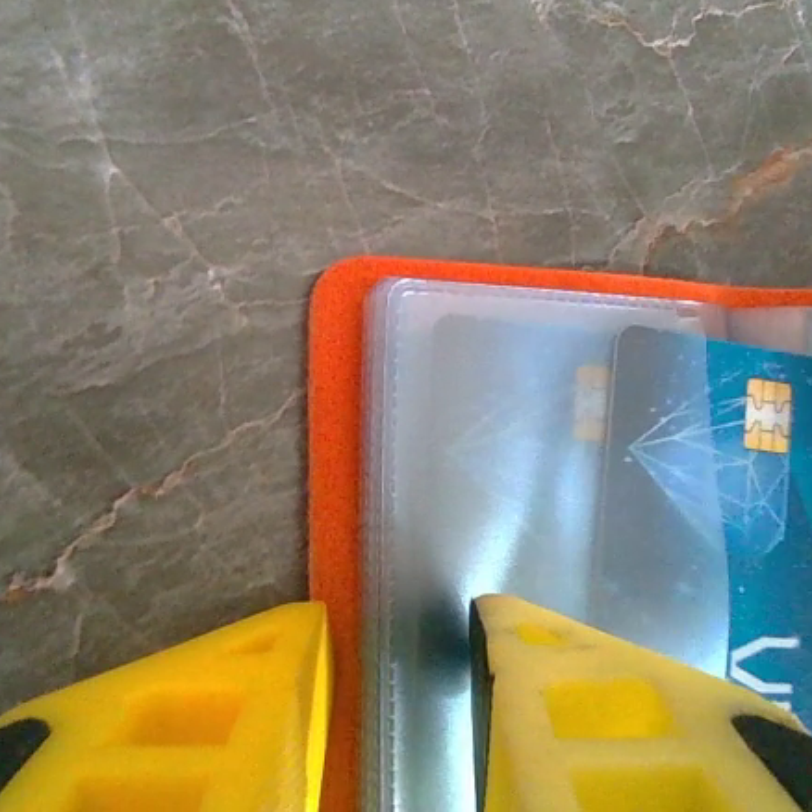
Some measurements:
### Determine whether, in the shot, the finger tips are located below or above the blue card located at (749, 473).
The finger tips appear below the blue card located at (749, 473) in the shot.

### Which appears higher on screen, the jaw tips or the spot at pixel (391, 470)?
In the camera image, the spot at pixel (391, 470) appears higher than the jaw tips.

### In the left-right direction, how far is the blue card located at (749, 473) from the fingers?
About 51 millimeters to the right, I think.

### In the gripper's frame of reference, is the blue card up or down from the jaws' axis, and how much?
Go 11 millimeters up.

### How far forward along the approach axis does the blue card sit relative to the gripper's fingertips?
22 millimeters or so.

